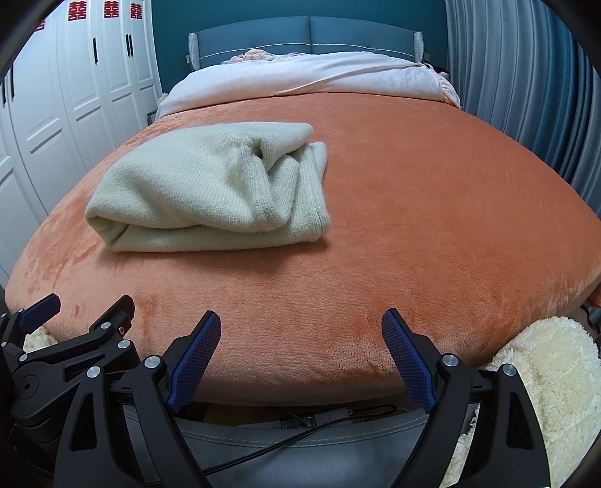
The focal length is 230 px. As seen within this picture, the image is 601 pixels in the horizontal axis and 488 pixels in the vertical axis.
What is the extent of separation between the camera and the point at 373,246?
19.6 cm

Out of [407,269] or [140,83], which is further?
[140,83]

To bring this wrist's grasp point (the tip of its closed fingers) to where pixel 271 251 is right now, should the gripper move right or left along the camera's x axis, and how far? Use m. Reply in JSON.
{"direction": "left", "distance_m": 0.027}

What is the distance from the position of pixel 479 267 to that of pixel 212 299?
239 mm

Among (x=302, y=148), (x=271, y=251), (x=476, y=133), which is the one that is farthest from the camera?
(x=476, y=133)

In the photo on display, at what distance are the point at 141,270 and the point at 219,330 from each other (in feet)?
0.456

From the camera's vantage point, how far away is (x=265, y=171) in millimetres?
172

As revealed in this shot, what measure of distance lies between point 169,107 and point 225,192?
108.2 cm

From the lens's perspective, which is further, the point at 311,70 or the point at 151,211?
the point at 311,70

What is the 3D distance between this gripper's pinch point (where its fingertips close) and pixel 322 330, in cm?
2.7

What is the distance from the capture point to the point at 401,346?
8.6 cm

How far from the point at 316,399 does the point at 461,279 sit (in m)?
0.152

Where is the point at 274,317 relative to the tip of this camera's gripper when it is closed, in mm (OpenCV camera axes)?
(-20, 10, 24)

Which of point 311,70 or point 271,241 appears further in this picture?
point 311,70

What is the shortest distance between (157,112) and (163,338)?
48.67 inches

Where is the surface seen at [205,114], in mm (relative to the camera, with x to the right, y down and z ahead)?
(-349, -496, 690)

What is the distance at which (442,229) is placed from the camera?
0.690ft

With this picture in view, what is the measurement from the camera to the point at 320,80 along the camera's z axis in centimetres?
83.6

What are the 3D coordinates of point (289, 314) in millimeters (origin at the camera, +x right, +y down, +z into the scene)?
(-8, 44, 155)

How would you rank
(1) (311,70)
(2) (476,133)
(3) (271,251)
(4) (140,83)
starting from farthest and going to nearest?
(4) (140,83) → (1) (311,70) → (2) (476,133) → (3) (271,251)

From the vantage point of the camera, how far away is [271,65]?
0.821 meters

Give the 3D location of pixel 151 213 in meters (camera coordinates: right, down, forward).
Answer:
(-0.135, -0.034, 0.177)

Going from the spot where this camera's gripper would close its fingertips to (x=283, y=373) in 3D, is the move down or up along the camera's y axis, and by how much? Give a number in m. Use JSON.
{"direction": "down", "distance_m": 0.040}

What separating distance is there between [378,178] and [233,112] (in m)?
0.607

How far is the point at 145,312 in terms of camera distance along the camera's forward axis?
0.506ft

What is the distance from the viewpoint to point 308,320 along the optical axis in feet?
0.496

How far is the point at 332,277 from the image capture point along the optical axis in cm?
17.6
